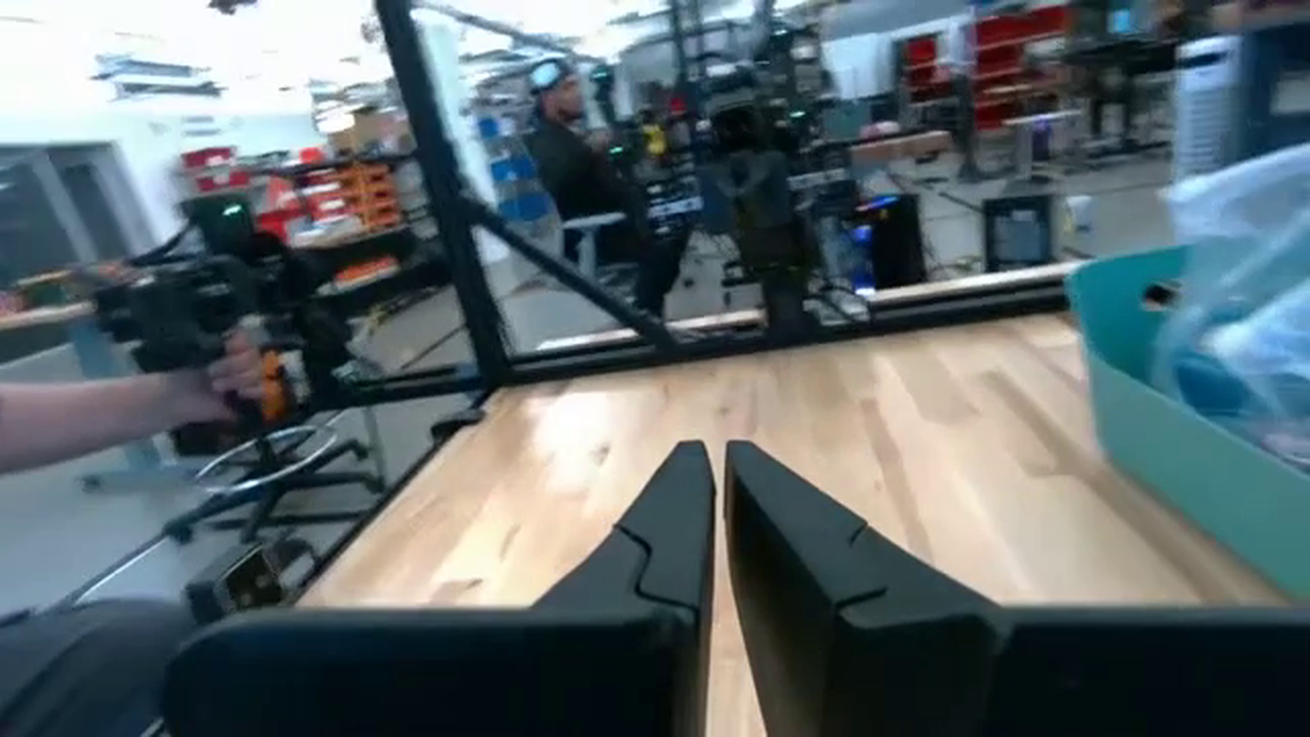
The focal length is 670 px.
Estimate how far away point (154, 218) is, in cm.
445.8
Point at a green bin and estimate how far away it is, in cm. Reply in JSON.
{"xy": [1235, 490], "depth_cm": 31.2}
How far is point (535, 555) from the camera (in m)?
0.452
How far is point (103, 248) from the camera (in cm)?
425.2
